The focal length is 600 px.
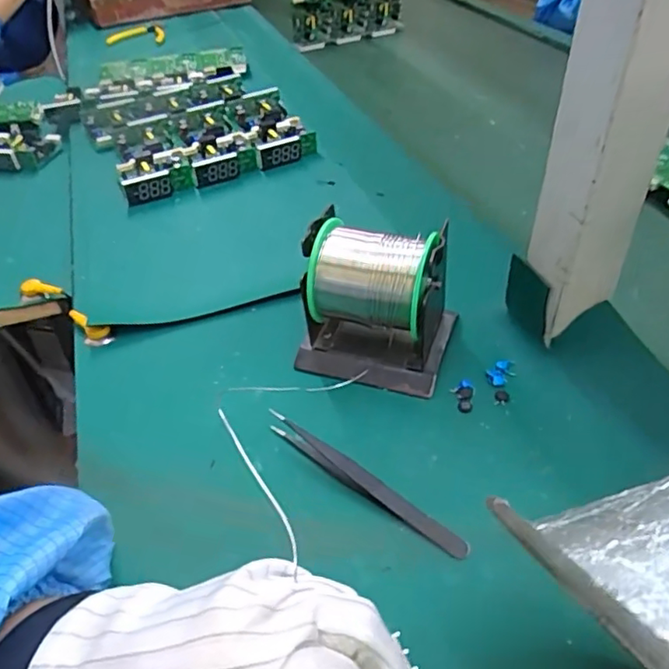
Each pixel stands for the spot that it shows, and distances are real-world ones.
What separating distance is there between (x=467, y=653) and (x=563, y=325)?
0.197 metres

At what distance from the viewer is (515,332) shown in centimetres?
39.7

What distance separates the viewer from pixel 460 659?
26.2 cm

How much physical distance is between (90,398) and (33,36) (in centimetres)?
113.9

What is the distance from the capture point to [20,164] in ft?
2.288

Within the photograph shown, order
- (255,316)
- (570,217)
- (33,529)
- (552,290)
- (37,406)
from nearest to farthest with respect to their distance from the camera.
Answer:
(33,529) < (570,217) < (552,290) < (255,316) < (37,406)

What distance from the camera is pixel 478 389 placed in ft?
1.224

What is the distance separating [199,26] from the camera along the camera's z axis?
1024 millimetres

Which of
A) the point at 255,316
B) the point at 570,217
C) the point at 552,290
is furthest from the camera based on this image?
the point at 255,316

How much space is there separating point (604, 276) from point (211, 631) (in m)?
0.278

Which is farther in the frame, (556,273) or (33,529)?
(556,273)

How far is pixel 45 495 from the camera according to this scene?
278mm

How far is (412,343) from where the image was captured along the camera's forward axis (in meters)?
0.402

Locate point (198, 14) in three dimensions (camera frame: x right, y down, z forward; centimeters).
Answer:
(-24.0, -56.7, 105.8)

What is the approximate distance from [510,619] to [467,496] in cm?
6.4

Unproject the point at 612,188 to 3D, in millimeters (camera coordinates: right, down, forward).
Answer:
(143, -75, 308)

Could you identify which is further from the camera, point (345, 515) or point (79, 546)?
point (345, 515)

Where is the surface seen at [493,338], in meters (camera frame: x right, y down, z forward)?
(0.109, 0.002, 0.411)

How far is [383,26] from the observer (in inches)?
36.76

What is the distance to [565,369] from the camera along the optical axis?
362mm

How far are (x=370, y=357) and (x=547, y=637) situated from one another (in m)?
0.190

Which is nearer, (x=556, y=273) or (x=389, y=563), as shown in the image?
(x=389, y=563)

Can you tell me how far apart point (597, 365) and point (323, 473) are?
171mm
